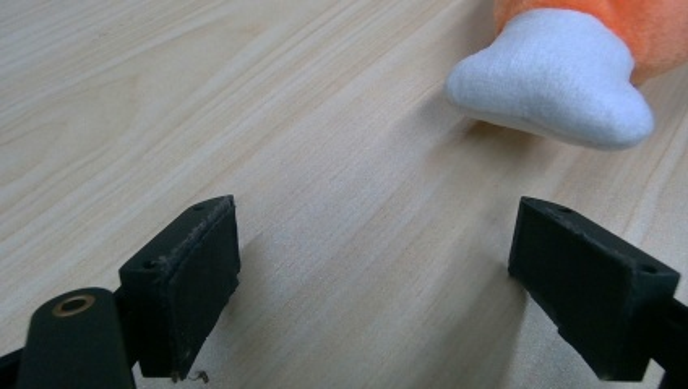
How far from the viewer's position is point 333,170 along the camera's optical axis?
0.400 ft

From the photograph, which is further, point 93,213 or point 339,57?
point 339,57

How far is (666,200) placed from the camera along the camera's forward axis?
117mm

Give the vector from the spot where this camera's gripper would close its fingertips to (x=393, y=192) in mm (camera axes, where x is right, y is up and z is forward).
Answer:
(7, 8, 5)

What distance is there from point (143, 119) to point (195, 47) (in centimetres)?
4.1

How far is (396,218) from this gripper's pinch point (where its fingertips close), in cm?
0.7

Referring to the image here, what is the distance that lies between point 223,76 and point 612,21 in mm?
132

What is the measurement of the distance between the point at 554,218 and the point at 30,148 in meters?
0.169

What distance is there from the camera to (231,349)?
0.316 ft

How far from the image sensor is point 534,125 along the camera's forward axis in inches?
3.91

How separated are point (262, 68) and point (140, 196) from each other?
6.8 cm

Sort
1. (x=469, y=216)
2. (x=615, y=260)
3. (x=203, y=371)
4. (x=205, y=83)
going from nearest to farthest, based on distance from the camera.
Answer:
(x=615, y=260) → (x=203, y=371) → (x=469, y=216) → (x=205, y=83)

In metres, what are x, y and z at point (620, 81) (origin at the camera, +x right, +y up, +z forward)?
(0.073, 0.030, 0.092)

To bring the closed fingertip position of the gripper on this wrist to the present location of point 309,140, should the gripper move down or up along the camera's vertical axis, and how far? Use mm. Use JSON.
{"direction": "up", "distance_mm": 27}

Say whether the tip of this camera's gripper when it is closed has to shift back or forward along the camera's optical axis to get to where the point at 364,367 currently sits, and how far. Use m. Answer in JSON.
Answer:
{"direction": "back", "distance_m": 0.019}

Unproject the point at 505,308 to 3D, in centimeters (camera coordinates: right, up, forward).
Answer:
(4.7, -3.3, 10.1)

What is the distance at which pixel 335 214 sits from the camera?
4.51 inches

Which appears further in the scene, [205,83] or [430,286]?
[205,83]

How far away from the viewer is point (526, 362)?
95mm

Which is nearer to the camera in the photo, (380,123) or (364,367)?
(364,367)

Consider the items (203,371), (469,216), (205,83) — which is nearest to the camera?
(203,371)

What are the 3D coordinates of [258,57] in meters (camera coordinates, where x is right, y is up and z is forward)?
(-0.036, 0.058, 0.147)

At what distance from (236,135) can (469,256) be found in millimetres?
91

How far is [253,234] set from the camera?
0.112 meters

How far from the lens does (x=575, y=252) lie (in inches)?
2.82

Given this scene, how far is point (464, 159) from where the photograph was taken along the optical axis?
4.89 inches

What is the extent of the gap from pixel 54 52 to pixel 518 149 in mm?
193
